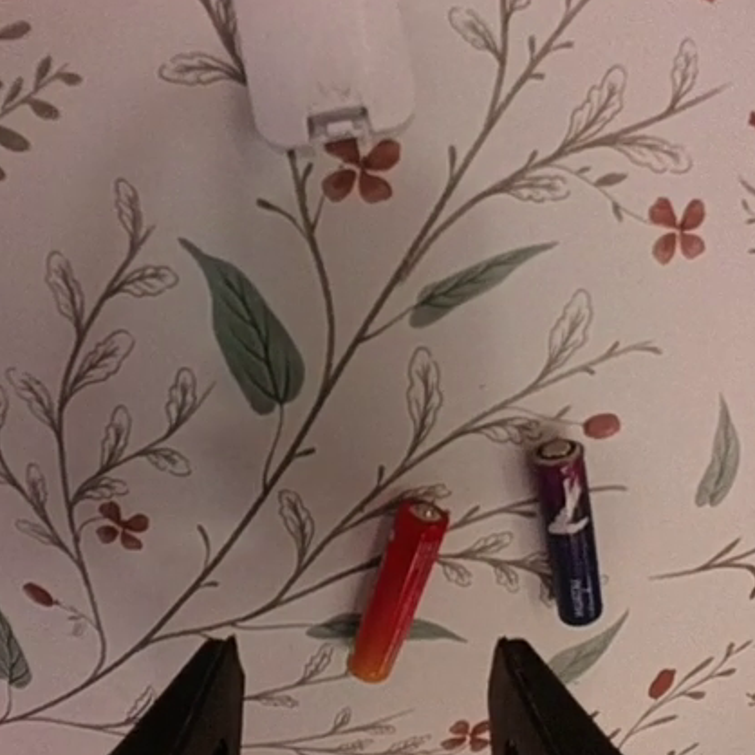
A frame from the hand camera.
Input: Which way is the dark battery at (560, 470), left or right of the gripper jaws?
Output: right
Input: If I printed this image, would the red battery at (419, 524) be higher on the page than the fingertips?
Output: yes
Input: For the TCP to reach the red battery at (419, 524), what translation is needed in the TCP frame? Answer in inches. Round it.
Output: 0 in right / 0 in up / 1 in forward
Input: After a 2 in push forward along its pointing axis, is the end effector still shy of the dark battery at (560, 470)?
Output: no
